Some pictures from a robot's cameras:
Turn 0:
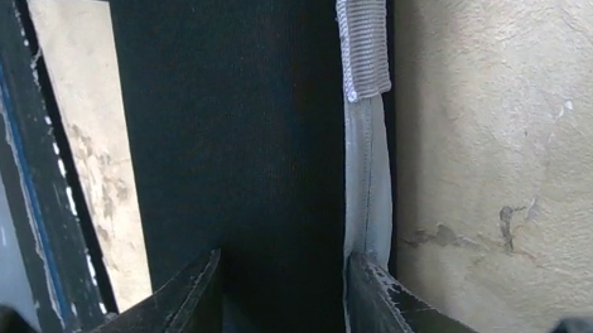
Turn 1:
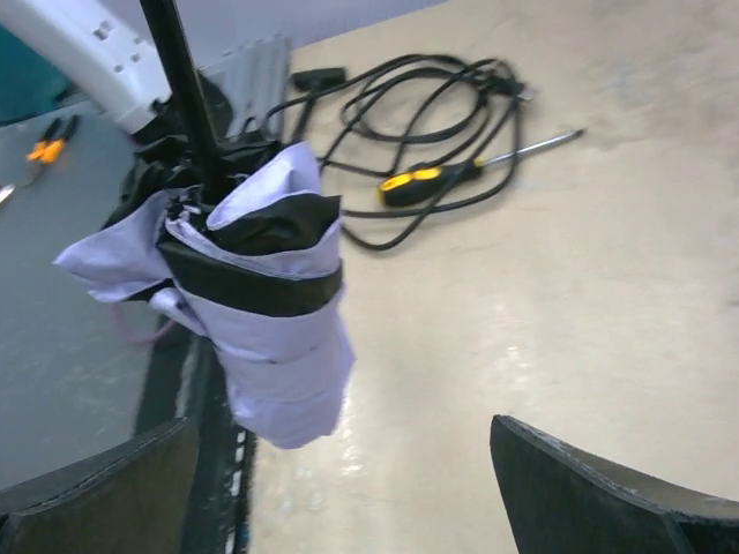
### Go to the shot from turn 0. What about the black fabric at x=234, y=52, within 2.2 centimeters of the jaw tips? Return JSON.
{"estimate": false}

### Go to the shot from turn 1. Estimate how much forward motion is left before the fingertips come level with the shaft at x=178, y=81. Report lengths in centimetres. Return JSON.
{"estimate_cm": 7.0}

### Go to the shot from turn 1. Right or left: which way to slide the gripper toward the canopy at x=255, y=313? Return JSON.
{"estimate": "left"}

